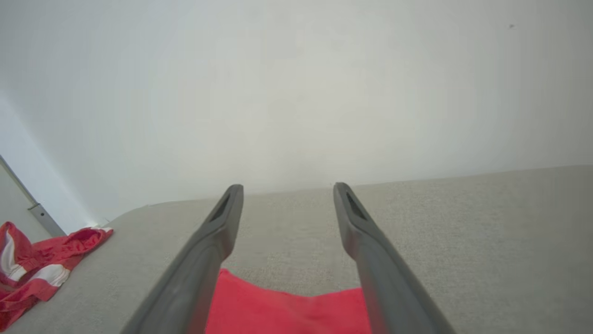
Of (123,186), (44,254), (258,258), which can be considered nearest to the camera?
(258,258)

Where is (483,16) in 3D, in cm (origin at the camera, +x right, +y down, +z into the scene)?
(32.7, -29.4, 38.1)

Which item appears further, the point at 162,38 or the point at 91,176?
the point at 91,176

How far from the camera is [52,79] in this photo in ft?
2.349

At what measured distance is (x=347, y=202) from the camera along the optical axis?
96mm

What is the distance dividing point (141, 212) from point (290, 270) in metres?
0.492

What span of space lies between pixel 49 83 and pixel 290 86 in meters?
0.864

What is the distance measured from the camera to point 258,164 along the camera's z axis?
0.647 m

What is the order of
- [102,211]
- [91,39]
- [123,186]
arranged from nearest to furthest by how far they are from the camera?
[91,39], [123,186], [102,211]

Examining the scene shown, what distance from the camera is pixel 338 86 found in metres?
0.498

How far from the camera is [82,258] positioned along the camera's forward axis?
429mm

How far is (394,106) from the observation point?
0.487m

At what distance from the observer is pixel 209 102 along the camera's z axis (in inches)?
23.59

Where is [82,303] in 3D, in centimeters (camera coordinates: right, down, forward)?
(-30.7, 17.1, 30.9)

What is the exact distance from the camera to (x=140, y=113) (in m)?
0.677

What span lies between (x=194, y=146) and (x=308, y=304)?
60.8 cm

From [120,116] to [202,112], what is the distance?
0.312 metres

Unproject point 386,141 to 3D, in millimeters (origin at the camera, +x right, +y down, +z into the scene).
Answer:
(205, -99, 524)

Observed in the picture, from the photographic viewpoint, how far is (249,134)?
612mm

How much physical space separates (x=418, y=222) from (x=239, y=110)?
0.490 metres

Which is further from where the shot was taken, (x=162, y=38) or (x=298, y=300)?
(x=162, y=38)

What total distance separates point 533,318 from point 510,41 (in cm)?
46.6

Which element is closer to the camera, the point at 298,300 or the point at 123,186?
the point at 298,300
